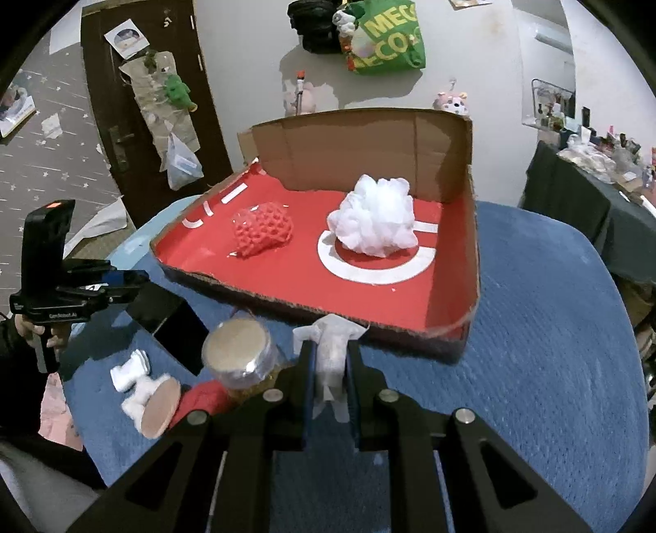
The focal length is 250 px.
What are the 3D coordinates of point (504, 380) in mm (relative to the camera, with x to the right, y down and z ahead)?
(133, 72, 146)

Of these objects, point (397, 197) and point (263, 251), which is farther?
point (263, 251)

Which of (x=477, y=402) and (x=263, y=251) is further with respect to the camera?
(x=263, y=251)

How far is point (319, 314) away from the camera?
0.18m

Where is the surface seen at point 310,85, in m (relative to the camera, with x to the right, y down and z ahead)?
(-0.088, -0.995, 0.965)

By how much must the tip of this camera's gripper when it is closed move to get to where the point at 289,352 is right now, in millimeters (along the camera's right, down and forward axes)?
(-33, 19, 70)

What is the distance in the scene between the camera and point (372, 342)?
0.19 metres

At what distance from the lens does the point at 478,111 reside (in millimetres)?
761

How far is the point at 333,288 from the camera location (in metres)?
0.24

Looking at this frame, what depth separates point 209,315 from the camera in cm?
24.3

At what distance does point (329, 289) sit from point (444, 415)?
180 mm

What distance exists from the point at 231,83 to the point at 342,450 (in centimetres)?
173.6

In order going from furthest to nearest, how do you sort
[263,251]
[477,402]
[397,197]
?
[263,251] > [397,197] > [477,402]

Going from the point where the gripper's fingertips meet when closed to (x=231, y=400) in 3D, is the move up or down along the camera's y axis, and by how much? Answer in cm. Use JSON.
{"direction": "down", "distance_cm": 4.4}

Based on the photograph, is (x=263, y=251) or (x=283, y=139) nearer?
(x=263, y=251)

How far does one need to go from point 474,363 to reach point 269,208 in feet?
0.86

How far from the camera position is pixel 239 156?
1.47 m

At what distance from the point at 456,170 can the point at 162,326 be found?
1.239ft

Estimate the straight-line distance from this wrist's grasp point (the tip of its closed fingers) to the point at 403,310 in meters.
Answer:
0.10

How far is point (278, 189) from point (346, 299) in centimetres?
29.2

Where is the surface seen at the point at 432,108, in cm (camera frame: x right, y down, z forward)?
(46.7, -79.6, 85.4)

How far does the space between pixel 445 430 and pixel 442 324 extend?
13.2cm

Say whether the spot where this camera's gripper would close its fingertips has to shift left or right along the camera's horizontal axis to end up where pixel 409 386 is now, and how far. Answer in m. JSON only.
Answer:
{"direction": "right", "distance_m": 0.057}

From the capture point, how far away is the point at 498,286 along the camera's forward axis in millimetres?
212

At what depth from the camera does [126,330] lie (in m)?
0.24

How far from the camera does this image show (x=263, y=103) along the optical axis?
1132mm

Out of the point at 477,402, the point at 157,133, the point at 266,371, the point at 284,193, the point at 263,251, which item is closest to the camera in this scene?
the point at 266,371
